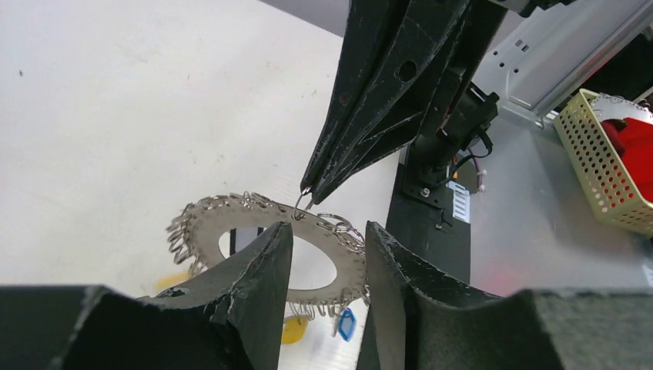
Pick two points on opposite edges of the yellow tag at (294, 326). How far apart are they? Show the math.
Physical size: about 2.7 cm
Opposite edges: (292, 343), (297, 316)
Apparent size = sqrt((297 - 292)^2 + (343 - 316)^2) = 27 px
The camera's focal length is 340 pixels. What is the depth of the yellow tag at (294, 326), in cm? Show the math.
Depth = focal length * physical size / apparent size = 340 * 2.7 / 27 = 34.0 cm
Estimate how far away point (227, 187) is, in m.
0.42
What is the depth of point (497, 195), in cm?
56.3
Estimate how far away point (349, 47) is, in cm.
16.1
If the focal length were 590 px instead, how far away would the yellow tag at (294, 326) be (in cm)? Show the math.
Depth = focal length * physical size / apparent size = 590 * 2.7 / 27 = 59.0 cm
